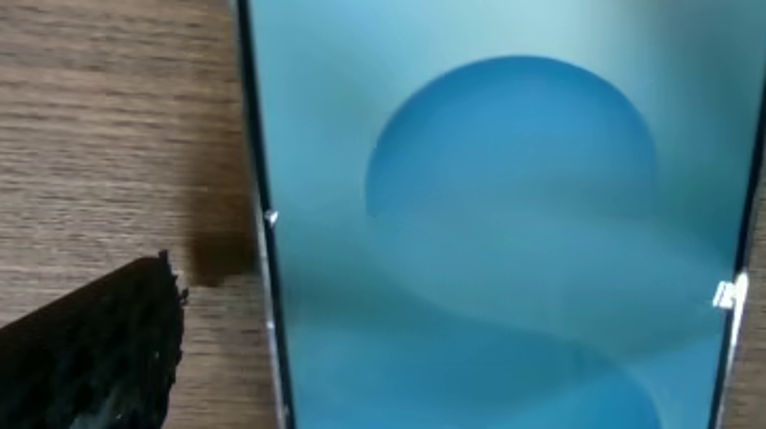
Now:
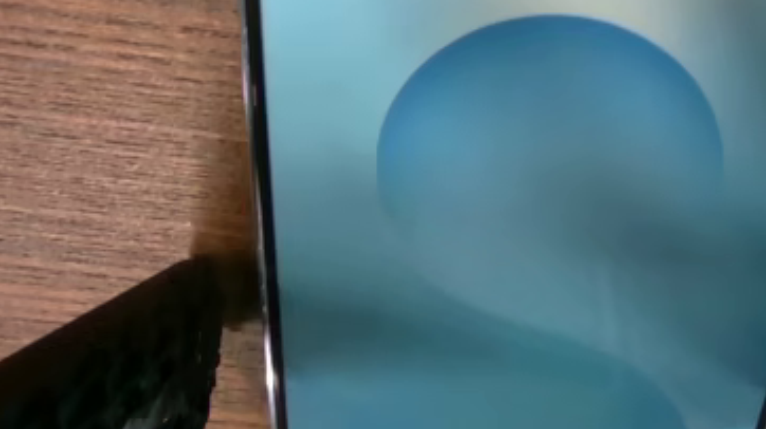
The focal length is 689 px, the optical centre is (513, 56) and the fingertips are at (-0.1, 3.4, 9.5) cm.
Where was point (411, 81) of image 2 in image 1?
[392, 120]
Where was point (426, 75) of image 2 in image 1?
[404, 114]
